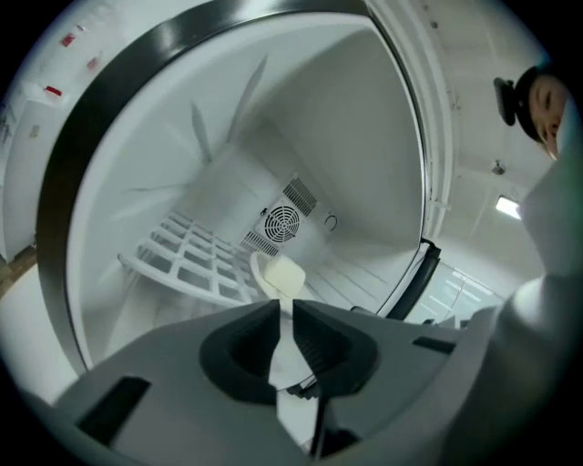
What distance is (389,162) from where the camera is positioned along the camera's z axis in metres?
0.142

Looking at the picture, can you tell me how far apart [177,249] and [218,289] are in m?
0.052

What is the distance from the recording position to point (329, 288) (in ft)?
1.049

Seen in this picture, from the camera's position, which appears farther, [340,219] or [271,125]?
[340,219]

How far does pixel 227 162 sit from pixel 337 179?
20.1 centimetres

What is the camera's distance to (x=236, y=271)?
15.4 centimetres

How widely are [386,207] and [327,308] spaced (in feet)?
0.711

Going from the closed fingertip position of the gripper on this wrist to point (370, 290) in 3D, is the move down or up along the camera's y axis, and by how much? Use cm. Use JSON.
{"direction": "down", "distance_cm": 7.3}

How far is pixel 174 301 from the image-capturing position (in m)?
0.197

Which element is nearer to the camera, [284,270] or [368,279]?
[284,270]

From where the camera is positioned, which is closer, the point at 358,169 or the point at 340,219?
the point at 358,169

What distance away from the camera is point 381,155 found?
0.142 metres

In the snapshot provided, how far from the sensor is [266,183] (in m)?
0.244

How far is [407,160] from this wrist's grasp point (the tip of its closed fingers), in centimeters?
18.7

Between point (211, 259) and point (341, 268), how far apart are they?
0.294 m

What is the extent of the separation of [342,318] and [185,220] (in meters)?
0.217

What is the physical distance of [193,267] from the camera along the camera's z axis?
100 millimetres

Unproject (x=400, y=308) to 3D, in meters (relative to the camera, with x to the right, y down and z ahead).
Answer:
(0.222, 0.157, 0.216)

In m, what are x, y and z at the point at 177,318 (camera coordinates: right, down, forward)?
(-0.198, 0.150, 0.175)

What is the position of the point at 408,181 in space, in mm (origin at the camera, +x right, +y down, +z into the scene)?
(154, -67, 143)

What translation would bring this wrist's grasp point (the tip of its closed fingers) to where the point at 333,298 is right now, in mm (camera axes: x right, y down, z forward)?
(92, 103, 190)

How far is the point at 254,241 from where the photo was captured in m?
0.272

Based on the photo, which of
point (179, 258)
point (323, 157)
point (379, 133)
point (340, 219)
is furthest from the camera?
point (340, 219)

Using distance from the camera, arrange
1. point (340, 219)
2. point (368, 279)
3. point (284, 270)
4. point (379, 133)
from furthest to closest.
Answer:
point (340, 219) → point (368, 279) → point (284, 270) → point (379, 133)

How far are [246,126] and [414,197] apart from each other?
266mm

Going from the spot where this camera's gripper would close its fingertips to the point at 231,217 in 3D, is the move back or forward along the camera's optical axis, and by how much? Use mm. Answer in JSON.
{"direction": "forward", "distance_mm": 124}

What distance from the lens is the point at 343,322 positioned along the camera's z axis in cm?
6.4
